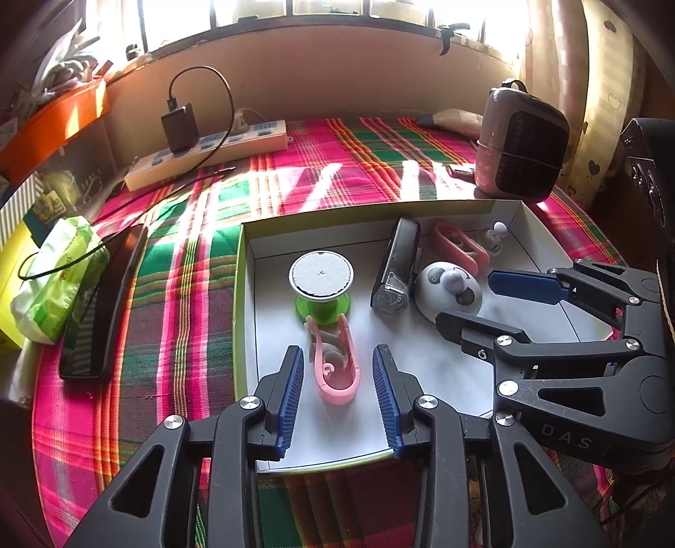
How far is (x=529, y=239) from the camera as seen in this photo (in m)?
0.186

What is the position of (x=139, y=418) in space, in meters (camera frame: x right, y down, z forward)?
(-0.123, 0.082, 0.110)

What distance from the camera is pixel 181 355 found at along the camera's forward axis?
13.8 centimetres

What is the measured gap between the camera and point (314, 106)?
1.322 ft

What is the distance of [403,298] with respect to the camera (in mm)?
140

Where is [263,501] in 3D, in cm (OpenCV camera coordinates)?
(-3.7, 10.7, 9.2)

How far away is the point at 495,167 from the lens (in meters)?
0.213

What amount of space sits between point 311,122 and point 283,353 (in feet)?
1.314

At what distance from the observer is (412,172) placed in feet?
0.868

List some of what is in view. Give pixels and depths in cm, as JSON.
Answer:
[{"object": "green-based spool", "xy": [322, 287], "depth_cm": 13.0}, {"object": "pink clip", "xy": [336, 365], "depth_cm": 12.3}, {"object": "white box", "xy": [513, 219], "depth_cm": 20.1}]

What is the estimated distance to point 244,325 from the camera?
126 mm

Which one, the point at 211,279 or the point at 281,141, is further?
the point at 281,141

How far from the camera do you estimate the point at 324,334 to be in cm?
13.3

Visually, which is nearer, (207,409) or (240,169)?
(207,409)

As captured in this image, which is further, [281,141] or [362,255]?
[281,141]

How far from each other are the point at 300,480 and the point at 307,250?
149 mm

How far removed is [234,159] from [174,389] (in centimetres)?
28.9

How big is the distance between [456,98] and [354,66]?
0.788 ft
